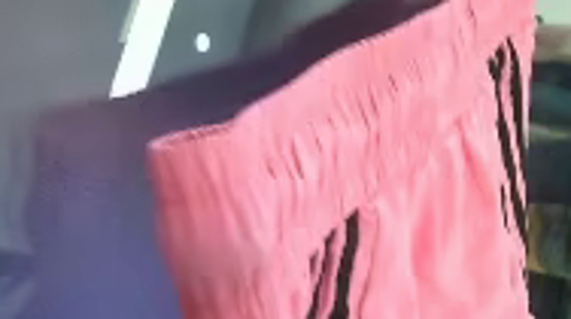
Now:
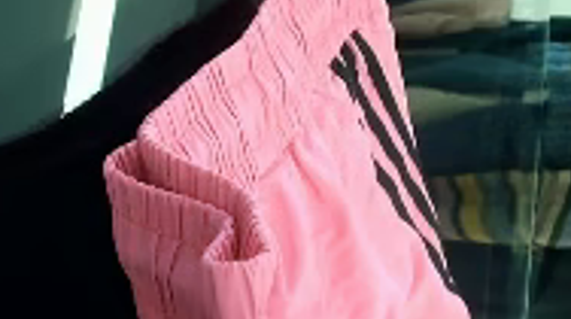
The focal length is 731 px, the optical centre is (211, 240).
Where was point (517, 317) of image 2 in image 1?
out of view
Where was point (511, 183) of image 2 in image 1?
out of view
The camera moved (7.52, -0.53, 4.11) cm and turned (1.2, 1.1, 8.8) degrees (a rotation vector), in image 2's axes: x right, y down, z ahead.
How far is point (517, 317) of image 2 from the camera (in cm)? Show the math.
In image 1: out of view, so can't triangulate
Depth by eye ≈ 97.7 cm
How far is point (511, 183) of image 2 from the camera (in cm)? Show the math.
In image 1: out of view, so can't triangulate
Depth by eye ≈ 103.6 cm
